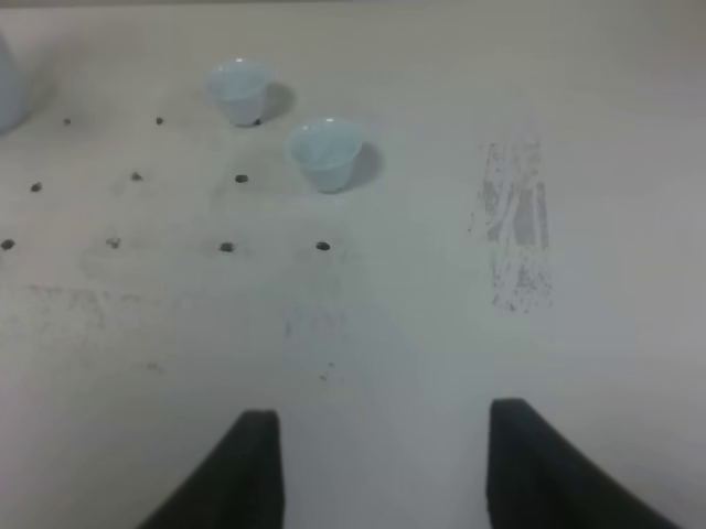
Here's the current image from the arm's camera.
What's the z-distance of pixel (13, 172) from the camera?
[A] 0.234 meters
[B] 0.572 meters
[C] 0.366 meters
B
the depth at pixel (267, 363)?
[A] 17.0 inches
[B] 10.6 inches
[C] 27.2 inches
A
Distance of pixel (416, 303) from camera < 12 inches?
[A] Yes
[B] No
B
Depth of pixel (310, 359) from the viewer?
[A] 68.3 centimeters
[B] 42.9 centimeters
B
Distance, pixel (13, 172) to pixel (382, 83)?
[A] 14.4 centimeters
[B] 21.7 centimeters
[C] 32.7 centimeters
C
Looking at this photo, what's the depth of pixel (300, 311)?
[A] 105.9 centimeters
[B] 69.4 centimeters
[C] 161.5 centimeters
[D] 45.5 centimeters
D
